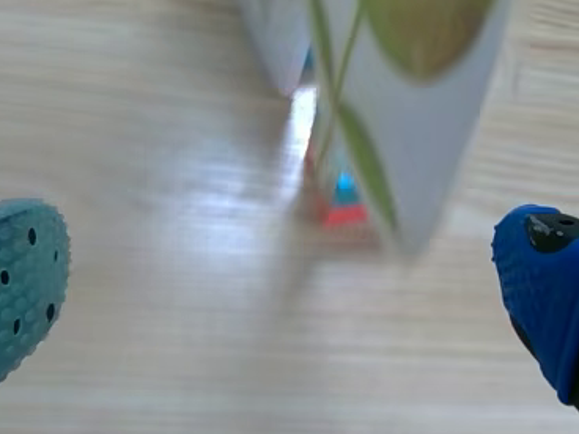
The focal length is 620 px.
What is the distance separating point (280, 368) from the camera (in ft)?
0.71

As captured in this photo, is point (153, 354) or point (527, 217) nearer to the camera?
point (527, 217)

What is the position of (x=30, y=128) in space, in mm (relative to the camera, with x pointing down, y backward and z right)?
(-33, -236, -96)

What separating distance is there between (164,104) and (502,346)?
0.16 meters

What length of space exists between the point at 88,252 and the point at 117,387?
4.8cm

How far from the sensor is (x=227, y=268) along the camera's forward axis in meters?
0.23

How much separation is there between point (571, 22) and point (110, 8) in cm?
20.5

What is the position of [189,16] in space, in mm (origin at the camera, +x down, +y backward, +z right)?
(-83, -258, -41)

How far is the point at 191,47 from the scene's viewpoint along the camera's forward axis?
254 mm

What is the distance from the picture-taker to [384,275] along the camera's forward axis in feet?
0.75

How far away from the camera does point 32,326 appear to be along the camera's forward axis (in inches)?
4.62

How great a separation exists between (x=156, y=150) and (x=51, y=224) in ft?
0.40

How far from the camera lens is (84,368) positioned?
0.21m

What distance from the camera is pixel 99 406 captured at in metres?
0.21

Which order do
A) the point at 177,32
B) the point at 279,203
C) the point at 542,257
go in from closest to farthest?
the point at 542,257
the point at 279,203
the point at 177,32

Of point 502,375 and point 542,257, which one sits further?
point 502,375

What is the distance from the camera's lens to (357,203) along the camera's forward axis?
22.8cm

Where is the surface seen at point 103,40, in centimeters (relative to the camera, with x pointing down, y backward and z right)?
(-7.1, -25.1, -7.4)

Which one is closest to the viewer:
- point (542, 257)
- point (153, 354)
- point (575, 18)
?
point (542, 257)

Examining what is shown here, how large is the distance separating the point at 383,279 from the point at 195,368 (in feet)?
0.24

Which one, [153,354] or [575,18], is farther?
[575,18]

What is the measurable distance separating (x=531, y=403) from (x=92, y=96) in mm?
201

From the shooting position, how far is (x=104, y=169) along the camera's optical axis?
0.766 ft
